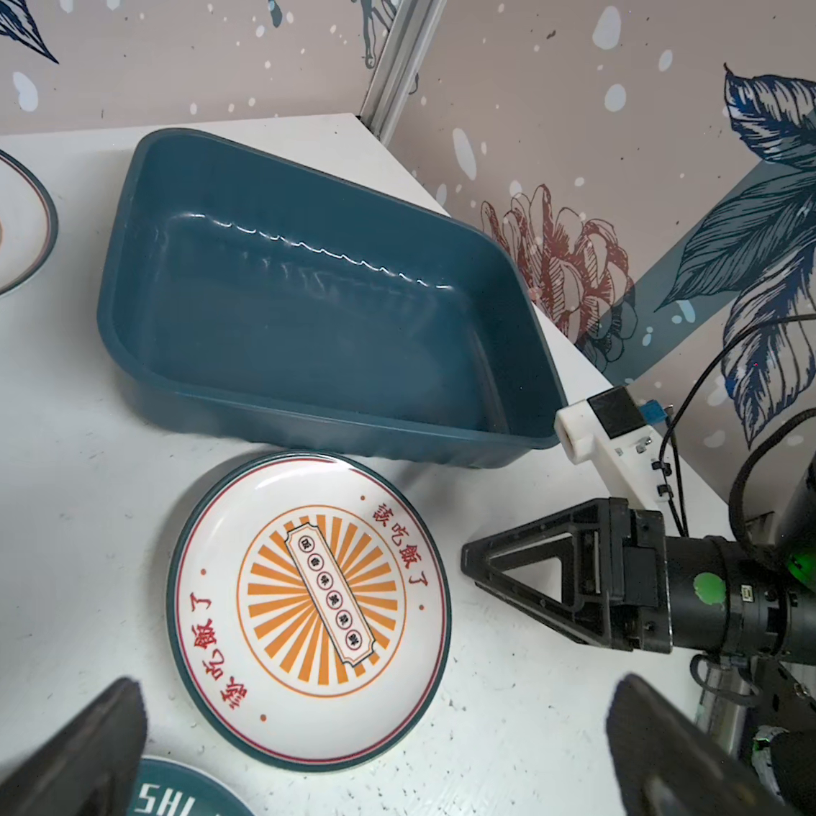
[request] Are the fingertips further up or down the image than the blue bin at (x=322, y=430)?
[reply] Down.
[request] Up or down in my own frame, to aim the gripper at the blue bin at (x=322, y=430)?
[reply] Down.
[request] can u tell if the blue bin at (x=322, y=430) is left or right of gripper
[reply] Left.
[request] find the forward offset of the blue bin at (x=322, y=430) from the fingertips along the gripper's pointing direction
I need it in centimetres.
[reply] Approx. 23.2 cm.
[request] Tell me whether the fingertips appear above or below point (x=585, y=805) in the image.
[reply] Above.
